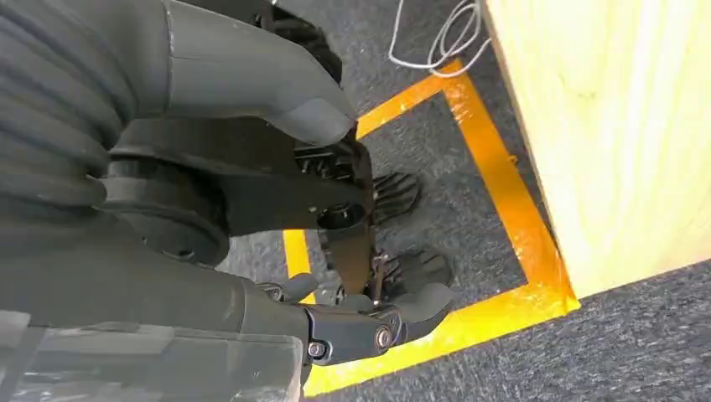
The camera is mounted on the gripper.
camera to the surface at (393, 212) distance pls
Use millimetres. It's roughly 779 millimetres from the lens.
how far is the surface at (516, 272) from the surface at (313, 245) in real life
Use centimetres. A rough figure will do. Roughly 45 centimetres.
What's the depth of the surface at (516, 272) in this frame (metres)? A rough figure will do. Maybe 0.62 metres.
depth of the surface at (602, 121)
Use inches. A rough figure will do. I'd estimate 7 inches.
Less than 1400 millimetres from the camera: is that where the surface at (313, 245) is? Yes.
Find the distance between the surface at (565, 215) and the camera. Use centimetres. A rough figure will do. 28 centimetres from the camera.
